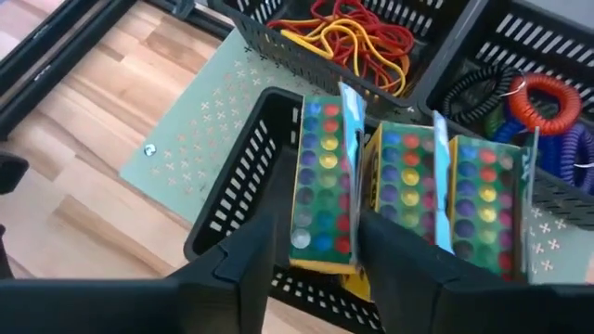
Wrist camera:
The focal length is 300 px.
> Before approaching the black coil @ x=502, y=73, how far must I move horizontally and vertically to be lined up?
A) right: 14 centimetres, then down: 5 centimetres
B) left: 14 centimetres, then down: 5 centimetres
C) left: 14 centimetres, then up: 5 centimetres
D) right: 14 centimetres, then up: 5 centimetres
D
> Would the hand remain short of the black coil @ x=502, y=73 following a 5.1 centimetres forward move along its axis?
A) No
B) Yes
B
